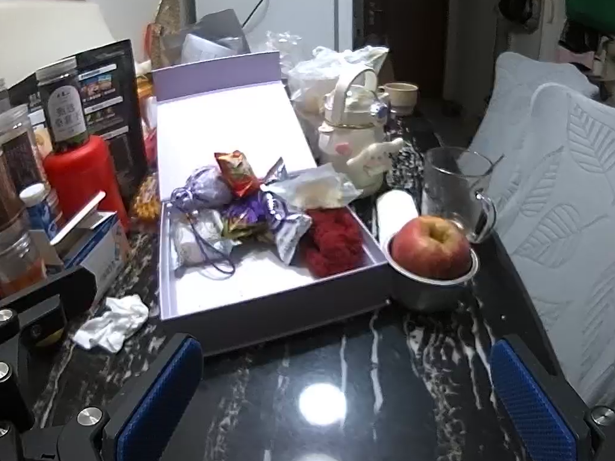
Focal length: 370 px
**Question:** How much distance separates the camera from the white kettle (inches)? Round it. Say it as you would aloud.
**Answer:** nineteen inches

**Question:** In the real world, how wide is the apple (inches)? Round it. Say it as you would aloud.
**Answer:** three inches

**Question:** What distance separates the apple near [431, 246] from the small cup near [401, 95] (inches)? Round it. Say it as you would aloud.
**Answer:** twenty-six inches

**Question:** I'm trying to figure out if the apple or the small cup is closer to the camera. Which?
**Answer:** the apple

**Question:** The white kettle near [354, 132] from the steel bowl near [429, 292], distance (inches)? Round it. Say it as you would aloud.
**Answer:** ten inches

